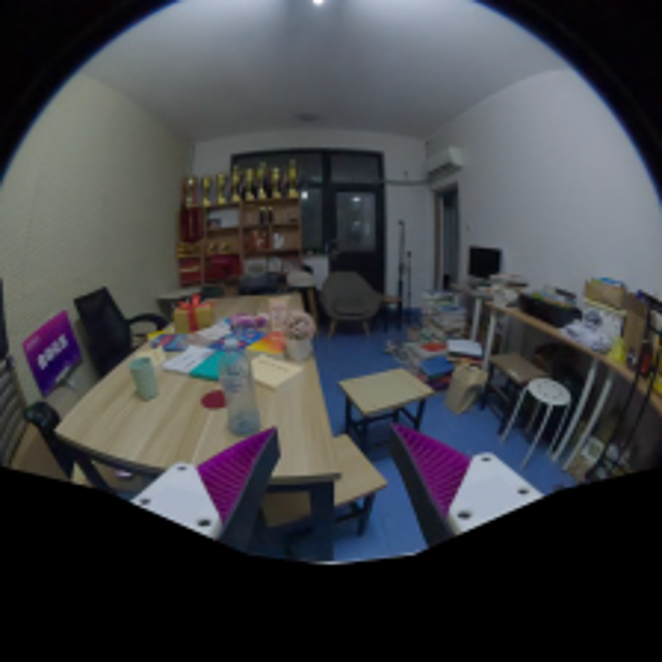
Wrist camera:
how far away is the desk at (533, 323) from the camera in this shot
about 124.9 cm

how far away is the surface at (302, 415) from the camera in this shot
about 60.2 cm

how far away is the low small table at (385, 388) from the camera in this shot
about 126.9 cm

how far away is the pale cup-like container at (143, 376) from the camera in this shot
about 57.0 cm

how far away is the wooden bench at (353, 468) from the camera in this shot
about 83.0 cm

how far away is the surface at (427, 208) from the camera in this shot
about 368.0 cm

